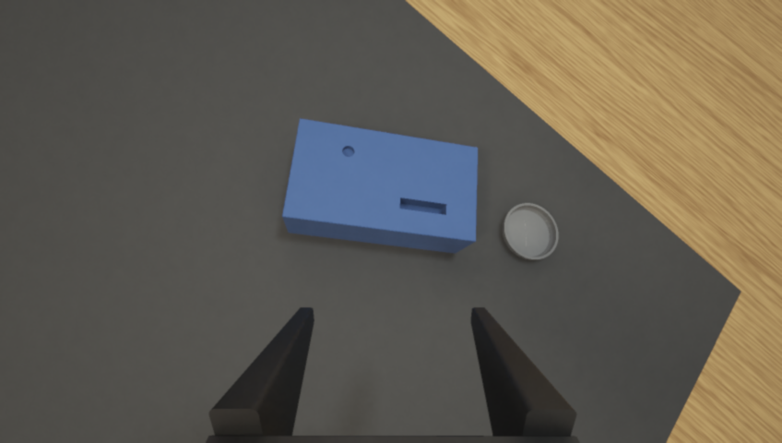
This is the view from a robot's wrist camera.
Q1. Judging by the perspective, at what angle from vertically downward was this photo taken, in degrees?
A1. about 19°

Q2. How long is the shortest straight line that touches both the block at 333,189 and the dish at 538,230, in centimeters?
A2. about 4 centimeters

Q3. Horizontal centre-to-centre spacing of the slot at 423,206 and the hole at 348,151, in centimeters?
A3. about 7 centimeters

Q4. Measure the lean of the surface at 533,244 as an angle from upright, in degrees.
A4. about 90°

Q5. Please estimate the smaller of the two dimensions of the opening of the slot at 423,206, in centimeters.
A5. about 1 centimeter

